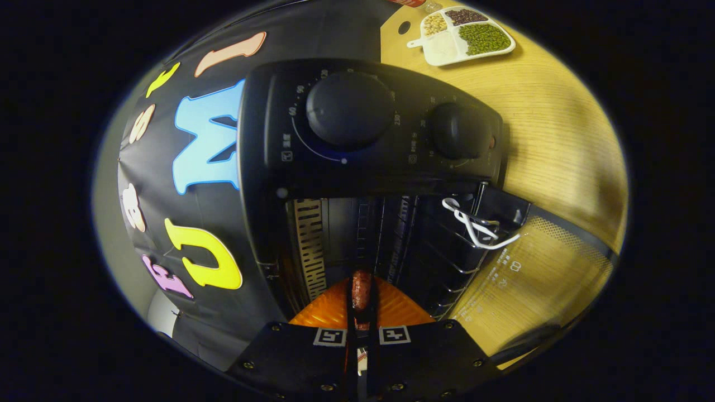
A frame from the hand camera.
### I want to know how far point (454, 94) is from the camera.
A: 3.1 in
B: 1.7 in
A

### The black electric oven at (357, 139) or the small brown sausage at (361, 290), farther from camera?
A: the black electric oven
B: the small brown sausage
B

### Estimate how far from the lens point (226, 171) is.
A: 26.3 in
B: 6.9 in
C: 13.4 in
C

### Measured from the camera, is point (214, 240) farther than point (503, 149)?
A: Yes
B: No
A

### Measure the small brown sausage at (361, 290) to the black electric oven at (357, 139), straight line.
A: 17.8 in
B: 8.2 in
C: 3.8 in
C

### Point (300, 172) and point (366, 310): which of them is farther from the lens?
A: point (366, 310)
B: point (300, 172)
A

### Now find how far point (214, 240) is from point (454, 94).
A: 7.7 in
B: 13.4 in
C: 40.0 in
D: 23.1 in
D

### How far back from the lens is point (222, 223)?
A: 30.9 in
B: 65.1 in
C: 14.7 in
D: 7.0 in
C

